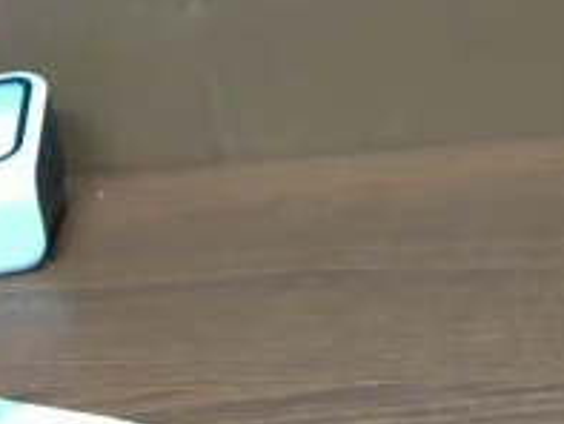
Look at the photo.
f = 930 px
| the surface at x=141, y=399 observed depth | 0.432 m |
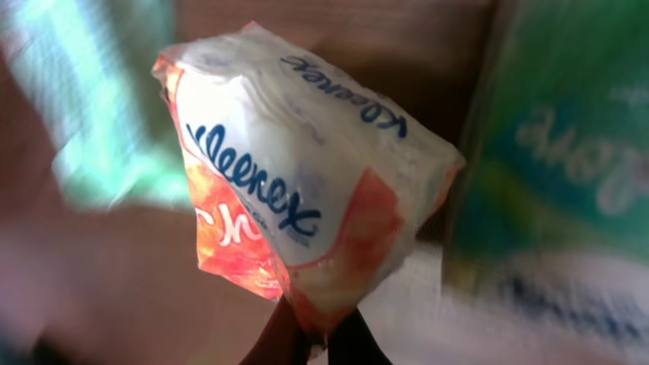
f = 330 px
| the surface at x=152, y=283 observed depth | 0.187 m |
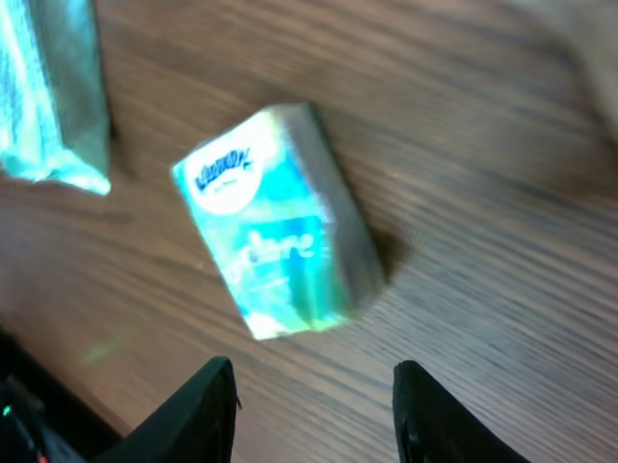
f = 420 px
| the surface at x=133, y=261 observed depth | 0.233 m |
